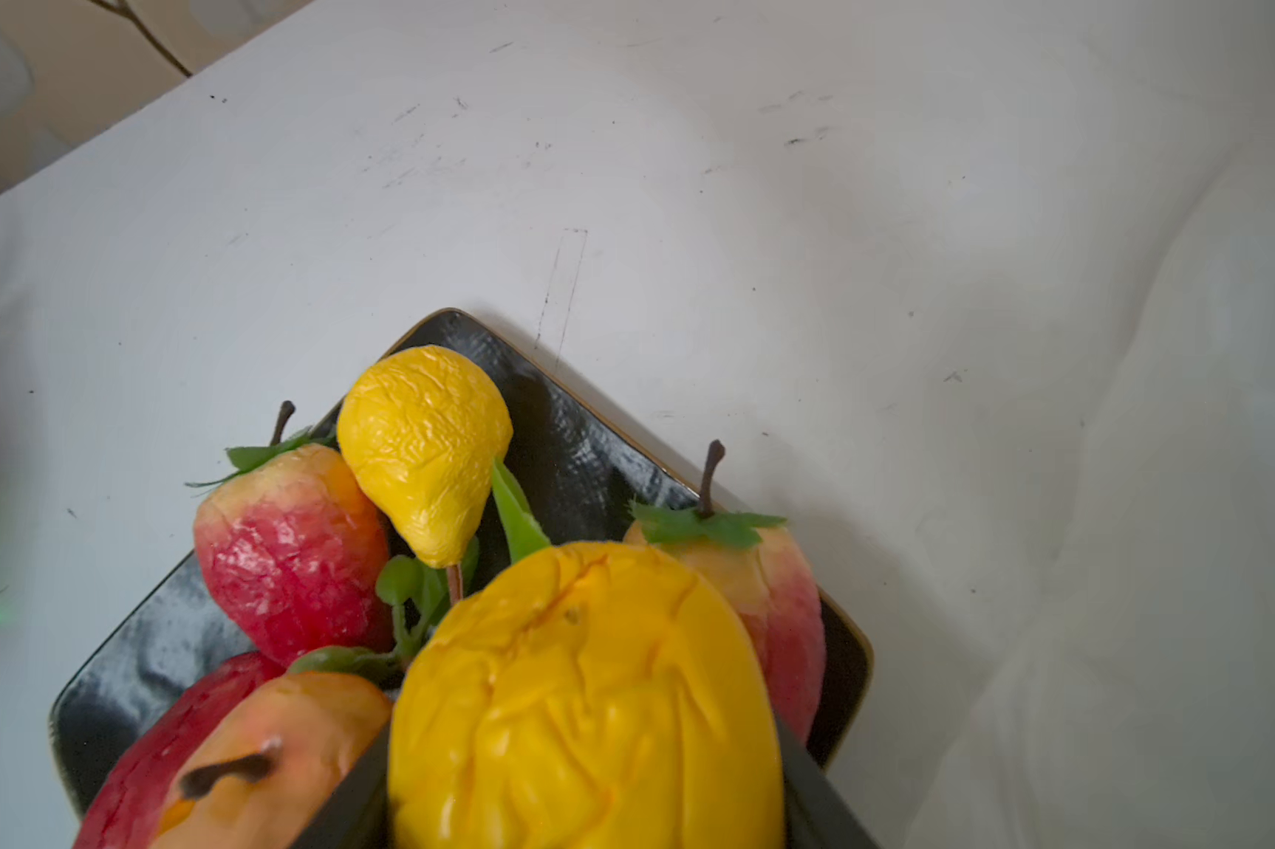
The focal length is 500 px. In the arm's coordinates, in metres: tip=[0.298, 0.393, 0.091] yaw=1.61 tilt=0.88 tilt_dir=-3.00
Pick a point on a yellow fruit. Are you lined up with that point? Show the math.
Yellow fruit: at (585, 751)
Going straight down, the gripper lands at: (577, 714)
Error right in the image ≈ 0.006 m
Error up in the image ≈ -0.001 m
Image right, in the arm's axes = (cos(yaw), sin(yaw)) = (cos(1.61), sin(1.61)) = (-0.039, 0.999)
Image up, in the arm's axes = (-sin(yaw), cos(yaw)) = (-0.999, -0.039)
Move = error right × image right + error up × image up = 0.006 × (-0.039, 0.999) + (-0.001) × (-0.999, -0.039) = (0.001, 0.006) m
New position = tip + move = (0.298, 0.393) + (0.001, 0.006) = (0.299, 0.399) m
Length of the move = √(0.001² + 0.006²) = 0.006 m
Lined up (within 0.02 m)? 0.006 < 0.02, so yes
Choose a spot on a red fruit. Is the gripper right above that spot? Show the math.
Red fruit: at (289, 537)
Going straight down, the gripper lands at: (577, 714)
Error right in the image ≈ -0.090 m
Error up in the image ≈ 0.041 m
Image right, in the arm's axes = (cos(yaw), sin(yaw)) = (cos(1.61), sin(1.61)) = (-0.039, 0.999)
Image up, in the arm's axes = (-sin(yaw), cos(yaw)) = (-0.999, -0.039)
Move = error right × image right + error up × image up = -0.090 × (-0.039, 0.999) + 0.041 × (-0.999, -0.039) = (-0.037, -0.092) m
New position = tip + move = (0.298, 0.393) + (-0.037, -0.092) = (0.261, 0.301) m
Length of the move = √((-0.037)² + (-0.092)²) = 0.099 m
Lined up (within 0.02 m)? 0.099 ≥ 0.02, so no
